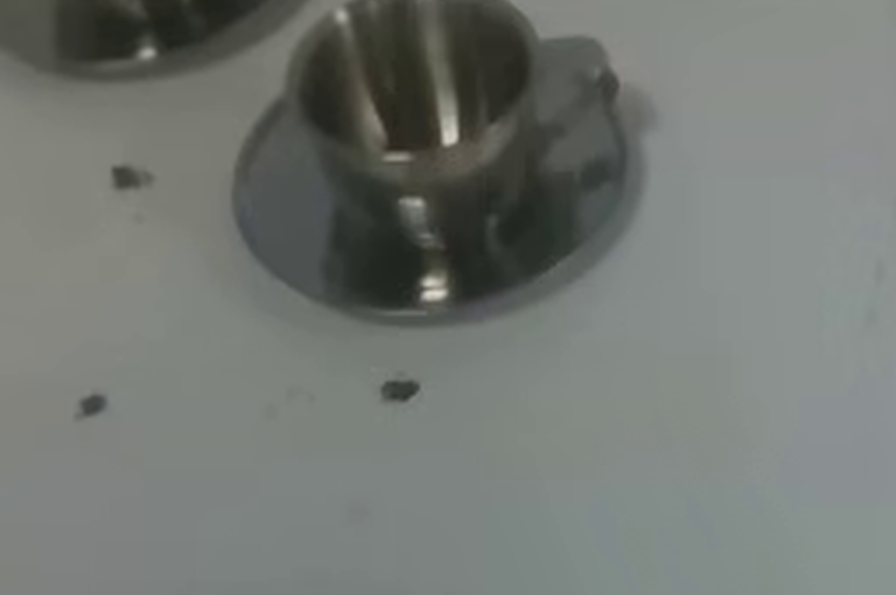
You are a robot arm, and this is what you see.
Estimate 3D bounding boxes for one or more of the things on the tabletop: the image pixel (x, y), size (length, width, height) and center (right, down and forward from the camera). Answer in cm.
metal saucer: [582, 190]; [9.2, 7.0, 1.6]; [-0.1, -2.3, 49.8] cm

